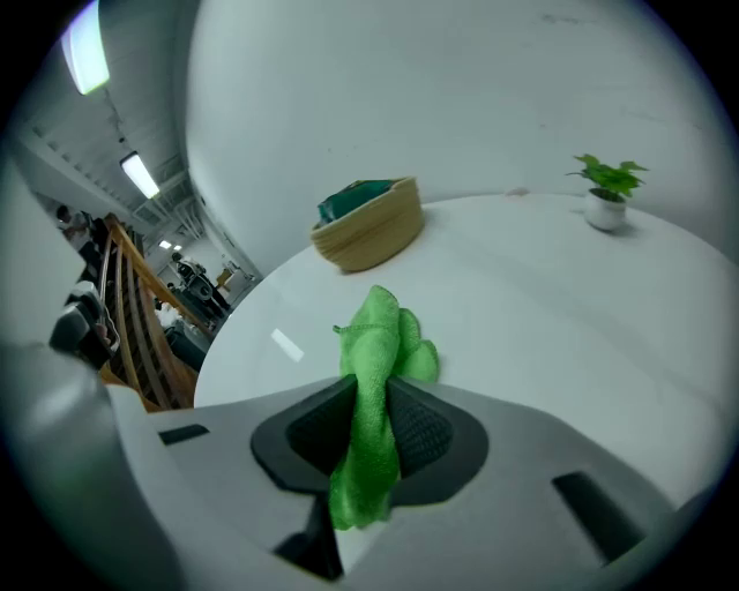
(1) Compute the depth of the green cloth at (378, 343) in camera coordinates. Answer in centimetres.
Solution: 11.4 cm
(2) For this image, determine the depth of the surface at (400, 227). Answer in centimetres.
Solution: 25.4 cm
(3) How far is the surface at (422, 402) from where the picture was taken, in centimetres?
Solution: 6.9 cm
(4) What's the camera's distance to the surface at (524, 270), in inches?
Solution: 5.7 in
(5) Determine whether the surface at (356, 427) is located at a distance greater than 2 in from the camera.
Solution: yep
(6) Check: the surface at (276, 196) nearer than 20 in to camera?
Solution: nope
